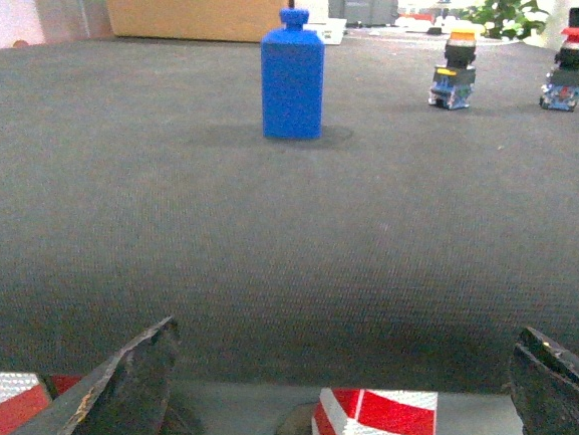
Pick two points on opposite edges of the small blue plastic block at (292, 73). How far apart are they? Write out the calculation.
Real size ≈ 4.5 cm
Endpoints: (262, 73), (322, 73)
Apparent size = 322 - 262 = 60 px
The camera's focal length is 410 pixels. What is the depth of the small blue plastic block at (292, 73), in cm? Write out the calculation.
Distance = focal length · real size / apparent size = 410 · 4.5 / 60 = 30.8 cm
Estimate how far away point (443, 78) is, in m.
0.41
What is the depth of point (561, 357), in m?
0.08
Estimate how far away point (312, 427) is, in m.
0.87
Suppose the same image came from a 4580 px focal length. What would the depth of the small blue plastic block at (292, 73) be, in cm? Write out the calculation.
Distance = focal length · real size / apparent size = 4580 · 4.5 / 60 = 343.5 cm
